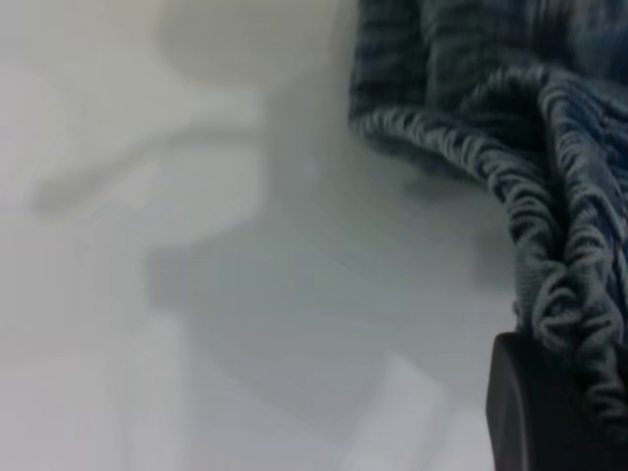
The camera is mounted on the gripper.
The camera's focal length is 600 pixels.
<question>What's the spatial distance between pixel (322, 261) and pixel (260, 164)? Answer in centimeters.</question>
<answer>~3.7 centimeters</answer>
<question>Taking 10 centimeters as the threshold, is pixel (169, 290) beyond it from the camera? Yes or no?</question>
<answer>Yes</answer>
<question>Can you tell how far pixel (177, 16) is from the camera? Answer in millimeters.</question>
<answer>~186 millimeters</answer>
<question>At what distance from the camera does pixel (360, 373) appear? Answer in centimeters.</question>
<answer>~20.2 centimeters</answer>
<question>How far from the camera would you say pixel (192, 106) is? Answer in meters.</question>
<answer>~0.187 meters</answer>
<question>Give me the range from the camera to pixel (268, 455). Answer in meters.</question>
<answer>~0.198 meters</answer>
